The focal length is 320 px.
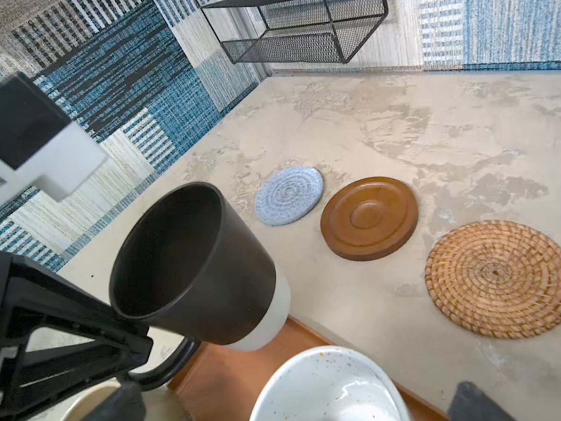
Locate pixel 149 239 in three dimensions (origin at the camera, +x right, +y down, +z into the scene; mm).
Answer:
(-93, 20, 233)

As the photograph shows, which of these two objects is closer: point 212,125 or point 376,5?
point 376,5

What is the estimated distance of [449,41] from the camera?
1.604 feet

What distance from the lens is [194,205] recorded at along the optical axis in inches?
9.25

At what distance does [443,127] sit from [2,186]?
432 millimetres

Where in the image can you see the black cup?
(193,262)

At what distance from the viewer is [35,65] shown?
590mm

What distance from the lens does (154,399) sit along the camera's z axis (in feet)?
0.791

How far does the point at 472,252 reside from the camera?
10.93 inches

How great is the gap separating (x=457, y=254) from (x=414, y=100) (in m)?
0.273

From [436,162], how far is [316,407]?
28.8 centimetres

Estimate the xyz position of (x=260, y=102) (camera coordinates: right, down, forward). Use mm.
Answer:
(-42, -221, 715)

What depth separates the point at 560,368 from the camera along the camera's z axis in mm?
203

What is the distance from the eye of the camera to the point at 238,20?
783 mm

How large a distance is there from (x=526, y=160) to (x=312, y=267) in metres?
0.247

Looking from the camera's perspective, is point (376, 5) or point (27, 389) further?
point (376, 5)

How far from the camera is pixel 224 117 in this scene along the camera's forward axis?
0.751 meters

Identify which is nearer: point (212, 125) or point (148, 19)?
point (148, 19)
